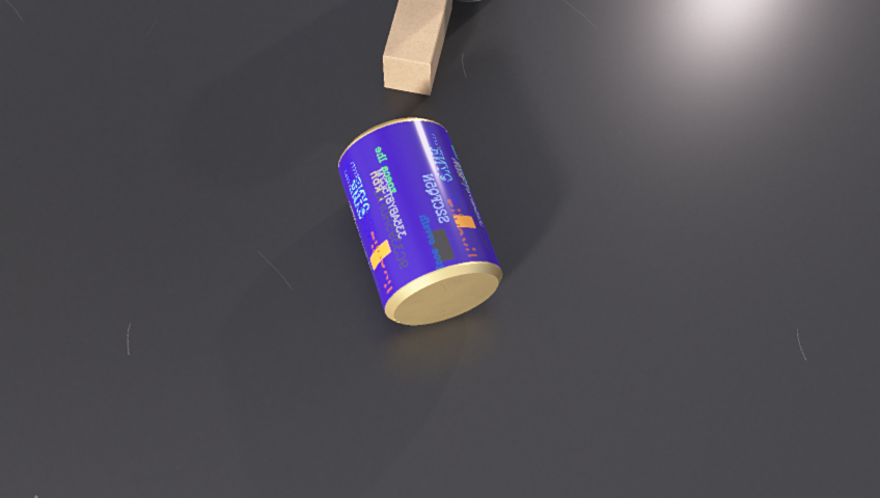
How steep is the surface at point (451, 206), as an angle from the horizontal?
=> About 27°.
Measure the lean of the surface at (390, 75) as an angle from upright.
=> About 0°.
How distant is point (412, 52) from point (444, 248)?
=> About 170 mm.
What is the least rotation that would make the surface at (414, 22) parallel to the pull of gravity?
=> About 90°.
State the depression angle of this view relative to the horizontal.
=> About 65°.
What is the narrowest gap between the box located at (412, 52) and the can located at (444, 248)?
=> About 56 mm.
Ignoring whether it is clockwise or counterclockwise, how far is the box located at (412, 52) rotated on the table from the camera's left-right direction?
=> About 78°.
